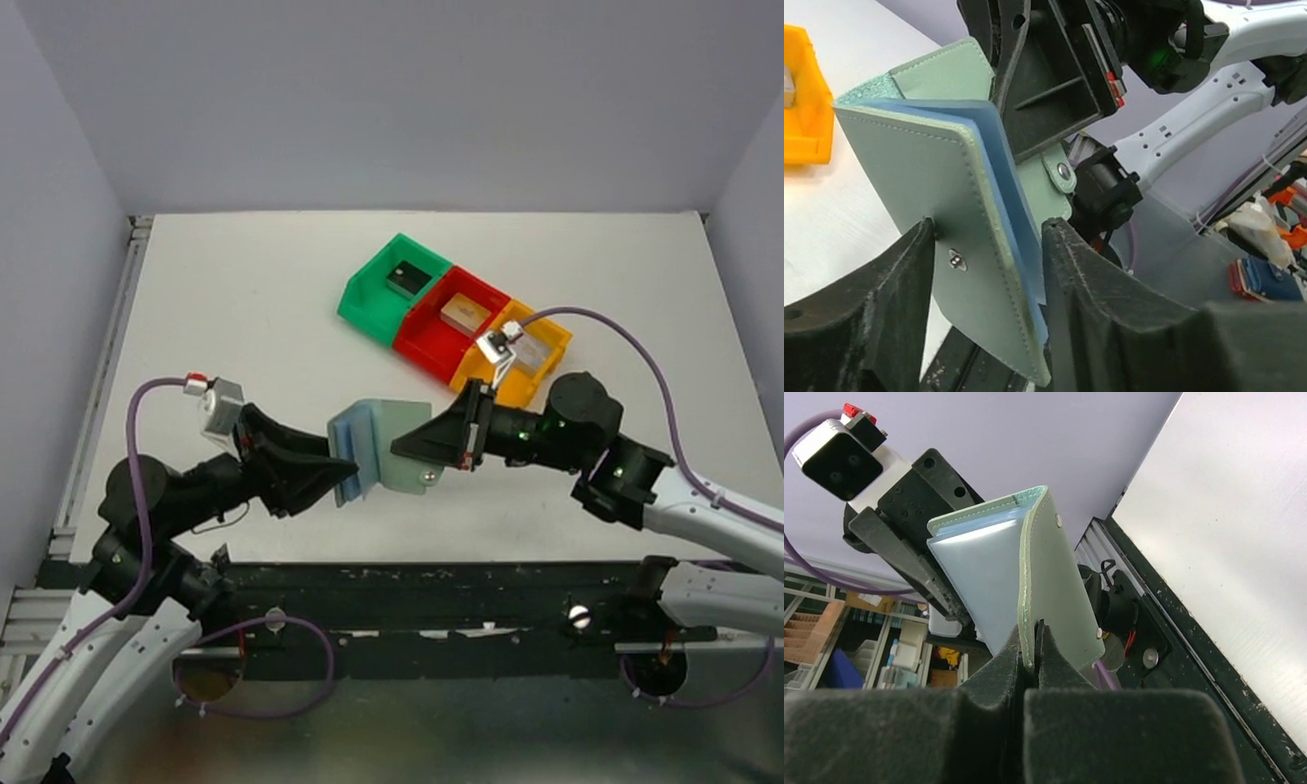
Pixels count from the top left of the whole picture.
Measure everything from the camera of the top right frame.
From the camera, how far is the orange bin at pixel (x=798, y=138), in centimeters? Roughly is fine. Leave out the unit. 44
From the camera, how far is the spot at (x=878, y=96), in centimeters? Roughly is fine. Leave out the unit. 16
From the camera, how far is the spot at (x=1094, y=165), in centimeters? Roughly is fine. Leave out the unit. 57
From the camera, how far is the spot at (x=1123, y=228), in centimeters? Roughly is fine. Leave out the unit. 75
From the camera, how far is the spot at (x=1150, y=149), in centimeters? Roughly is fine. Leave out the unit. 55
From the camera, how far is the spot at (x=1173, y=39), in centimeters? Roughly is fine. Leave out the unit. 33
